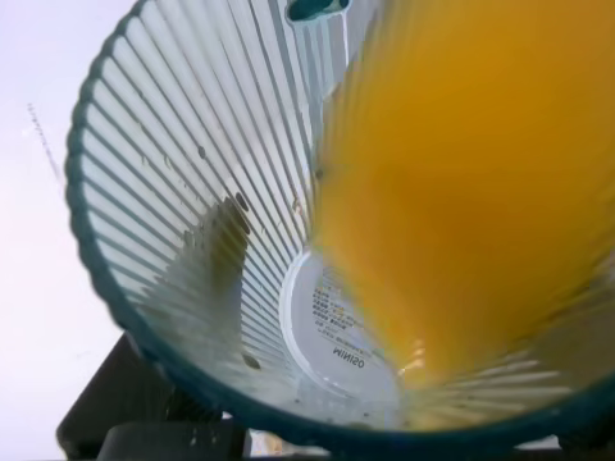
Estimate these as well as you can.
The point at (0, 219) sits 12.6 in from the camera.
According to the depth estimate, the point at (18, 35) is 12.1 in from the camera.
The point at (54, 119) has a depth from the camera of 11.9 in.
